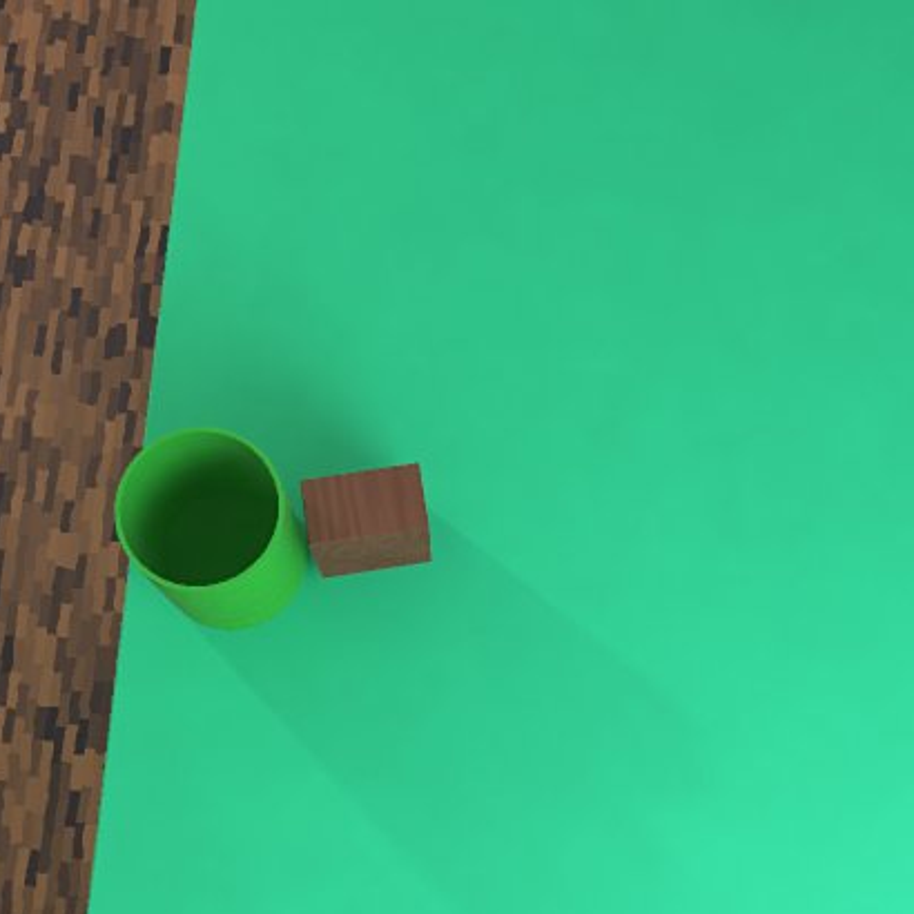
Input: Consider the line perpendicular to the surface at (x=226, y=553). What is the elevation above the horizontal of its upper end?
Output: about 90 degrees
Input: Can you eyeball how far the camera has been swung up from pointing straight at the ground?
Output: about 15 degrees
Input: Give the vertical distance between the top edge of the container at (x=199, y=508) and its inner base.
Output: about 157 millimeters
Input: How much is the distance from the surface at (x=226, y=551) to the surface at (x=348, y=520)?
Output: about 153 millimeters
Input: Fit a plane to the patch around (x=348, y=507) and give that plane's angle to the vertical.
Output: about 90 degrees
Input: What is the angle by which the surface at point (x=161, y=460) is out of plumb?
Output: about 0 degrees
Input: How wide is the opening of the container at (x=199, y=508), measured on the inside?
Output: about 105 millimeters
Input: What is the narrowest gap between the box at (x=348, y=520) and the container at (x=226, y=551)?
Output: about 9 millimeters
